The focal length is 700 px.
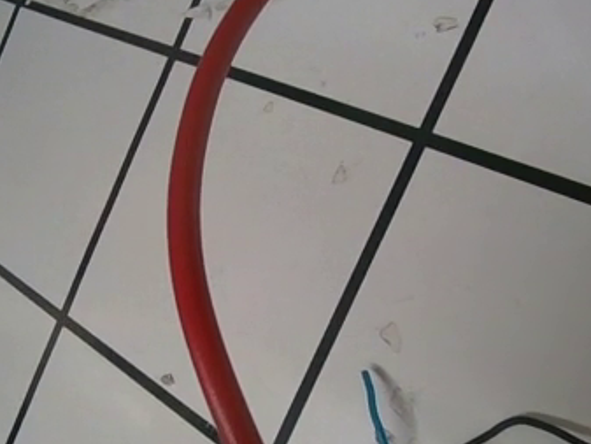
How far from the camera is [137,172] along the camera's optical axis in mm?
237

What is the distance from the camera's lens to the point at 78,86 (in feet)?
0.865

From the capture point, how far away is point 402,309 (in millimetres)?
176

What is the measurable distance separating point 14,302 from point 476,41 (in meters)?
0.186

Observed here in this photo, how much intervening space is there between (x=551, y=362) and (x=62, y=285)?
0.553 feet

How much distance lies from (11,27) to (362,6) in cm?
16.8

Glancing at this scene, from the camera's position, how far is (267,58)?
0.217m

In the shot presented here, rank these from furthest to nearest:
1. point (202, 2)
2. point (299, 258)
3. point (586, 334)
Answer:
point (202, 2), point (299, 258), point (586, 334)

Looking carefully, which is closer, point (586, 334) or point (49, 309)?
point (586, 334)

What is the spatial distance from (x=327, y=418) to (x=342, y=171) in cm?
6.7

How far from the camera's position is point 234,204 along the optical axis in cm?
21.2

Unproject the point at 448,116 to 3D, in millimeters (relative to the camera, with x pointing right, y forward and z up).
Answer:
(39, 181, 27)

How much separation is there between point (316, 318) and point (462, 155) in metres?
0.058

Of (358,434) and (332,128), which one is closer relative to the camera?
(358,434)

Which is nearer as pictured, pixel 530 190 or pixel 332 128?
pixel 530 190

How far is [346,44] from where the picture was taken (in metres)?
0.203

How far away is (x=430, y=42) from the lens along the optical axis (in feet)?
0.618

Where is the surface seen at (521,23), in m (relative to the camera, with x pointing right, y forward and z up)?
(0.056, 0.176, 0.049)

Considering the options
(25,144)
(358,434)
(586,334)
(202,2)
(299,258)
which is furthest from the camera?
(25,144)

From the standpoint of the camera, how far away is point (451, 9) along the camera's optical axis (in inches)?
7.38

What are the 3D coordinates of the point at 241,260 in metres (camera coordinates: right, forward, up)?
(-0.016, 0.206, -0.012)

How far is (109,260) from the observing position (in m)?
0.235

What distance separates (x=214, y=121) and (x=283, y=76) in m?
0.027
